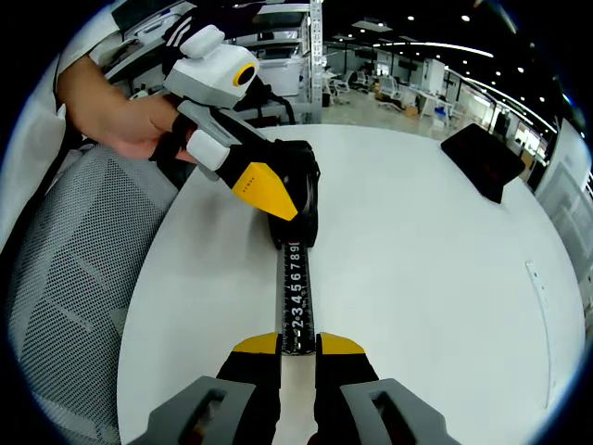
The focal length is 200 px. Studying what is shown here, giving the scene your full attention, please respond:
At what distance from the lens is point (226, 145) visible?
0.119 metres

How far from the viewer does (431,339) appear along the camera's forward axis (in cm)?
12.9

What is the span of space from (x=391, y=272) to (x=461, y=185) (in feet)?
0.924

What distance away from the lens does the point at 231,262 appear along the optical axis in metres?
0.192

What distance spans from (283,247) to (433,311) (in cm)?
15.9

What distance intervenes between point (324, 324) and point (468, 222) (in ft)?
0.856

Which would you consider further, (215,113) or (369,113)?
(369,113)

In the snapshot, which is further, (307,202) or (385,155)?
(385,155)

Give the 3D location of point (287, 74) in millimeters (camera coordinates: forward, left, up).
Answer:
(848, 70, 922)

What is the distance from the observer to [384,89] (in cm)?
314.4

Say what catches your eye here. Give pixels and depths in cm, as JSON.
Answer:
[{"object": "blade", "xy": [295, 298], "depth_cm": 14.4}]

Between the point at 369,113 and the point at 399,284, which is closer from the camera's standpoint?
the point at 399,284

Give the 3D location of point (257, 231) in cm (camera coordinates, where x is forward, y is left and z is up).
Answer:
(21.9, 4.8, 0.4)

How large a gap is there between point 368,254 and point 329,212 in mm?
71

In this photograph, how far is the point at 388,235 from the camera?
0.210m

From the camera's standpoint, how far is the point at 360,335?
0.467 feet

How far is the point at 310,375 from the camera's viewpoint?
0.120 m

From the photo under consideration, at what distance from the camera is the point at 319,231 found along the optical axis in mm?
216
